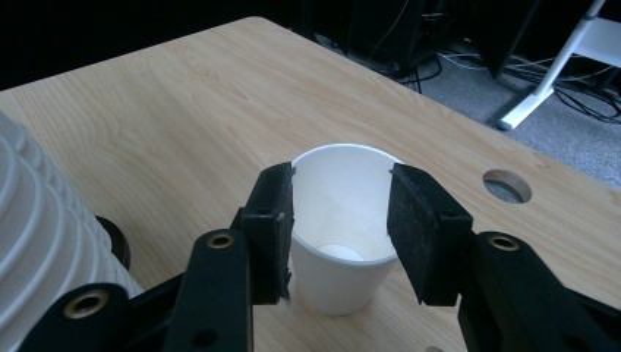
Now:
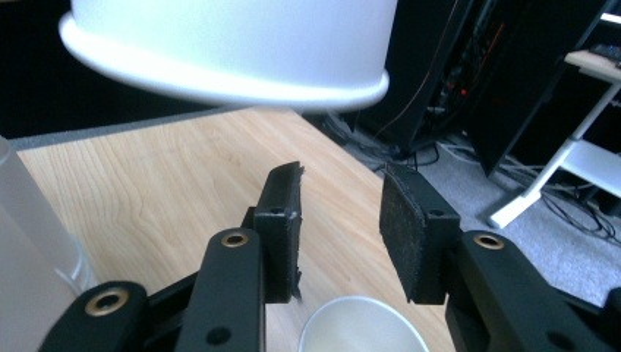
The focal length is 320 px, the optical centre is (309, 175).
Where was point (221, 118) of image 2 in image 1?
[193, 38]
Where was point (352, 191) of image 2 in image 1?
[341, 85]
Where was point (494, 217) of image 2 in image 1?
[505, 119]
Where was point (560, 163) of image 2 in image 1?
[573, 50]
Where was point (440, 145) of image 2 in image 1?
[441, 56]
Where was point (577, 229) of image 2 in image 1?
[594, 118]
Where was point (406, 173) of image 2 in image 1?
on the gripper
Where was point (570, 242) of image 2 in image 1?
[587, 132]
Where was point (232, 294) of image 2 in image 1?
on the gripper
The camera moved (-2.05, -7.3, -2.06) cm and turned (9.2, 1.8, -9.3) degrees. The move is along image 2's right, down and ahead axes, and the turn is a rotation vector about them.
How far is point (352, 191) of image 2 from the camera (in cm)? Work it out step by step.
Same point in image 1: (341, 85)
Lens distortion: small
With the camera's turn undone = (341, 85) rotated by (-9.2, -1.8, 9.3) degrees = (340, 144)
Parallax in y = 144 − 191 = -47 px
Pixels from centre = 144 − 175 = -31 px
Depth = (focal length × move down − pixels from centre × move ahead) / parallax = (320 × (-7.3) − (-31) × (-2.06)) / (-47) = (-2336 − 63.86) / (-47) = -2399.86 / (-47) = 51.1 cm
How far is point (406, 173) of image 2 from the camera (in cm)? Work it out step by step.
Same point in image 1: it moves with the camera, so can't triangulate
Depth ≈ 9.4 cm
